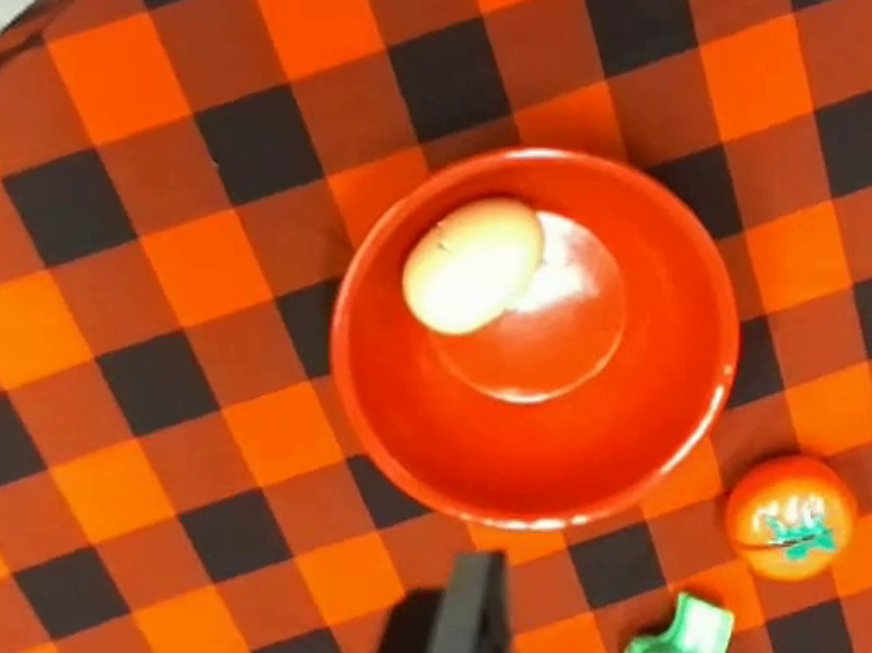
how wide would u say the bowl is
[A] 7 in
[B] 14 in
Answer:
A
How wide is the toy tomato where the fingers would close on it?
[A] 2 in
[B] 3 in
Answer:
A
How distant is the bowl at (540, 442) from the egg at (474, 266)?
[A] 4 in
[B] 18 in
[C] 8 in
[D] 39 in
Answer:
A
